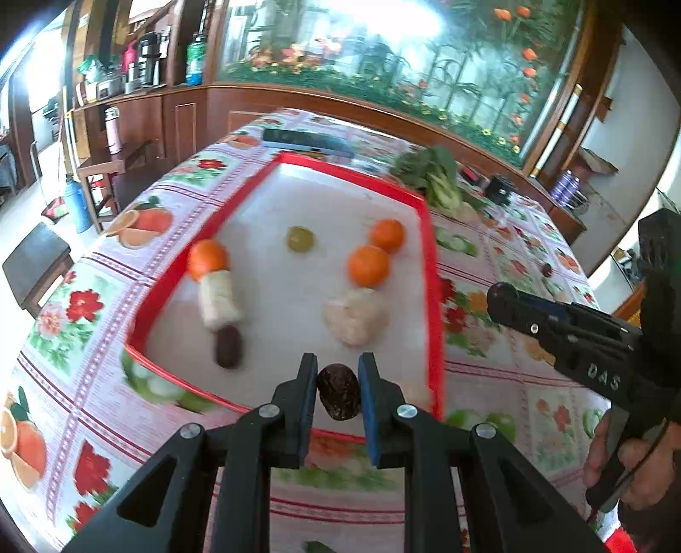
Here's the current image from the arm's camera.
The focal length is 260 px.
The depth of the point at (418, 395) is 0.15 m.
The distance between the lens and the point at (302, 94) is 0.95 m.
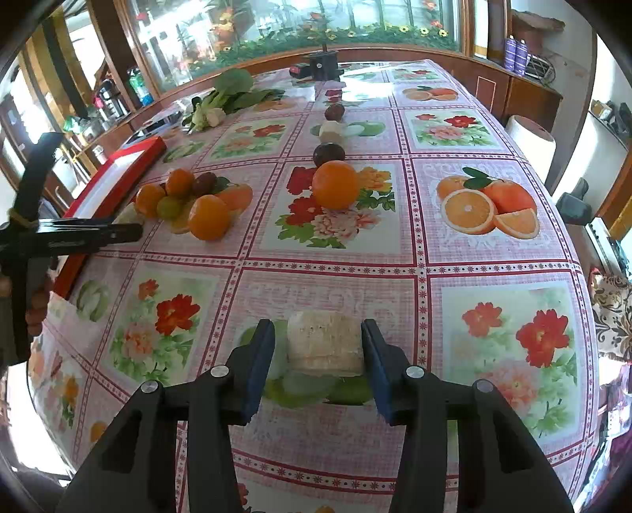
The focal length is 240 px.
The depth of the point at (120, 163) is 0.36 m.
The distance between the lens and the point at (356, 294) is 0.14 m.
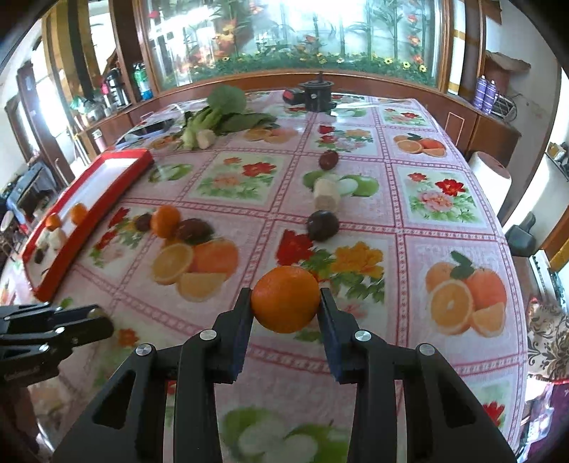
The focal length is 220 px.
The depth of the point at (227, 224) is 0.21 m.
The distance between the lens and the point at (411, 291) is 0.14 m.
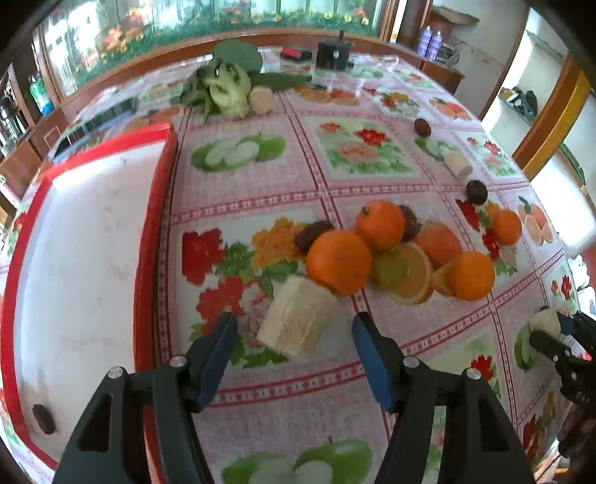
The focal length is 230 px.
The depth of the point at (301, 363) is 0.12 m.
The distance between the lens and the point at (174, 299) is 0.13 m.
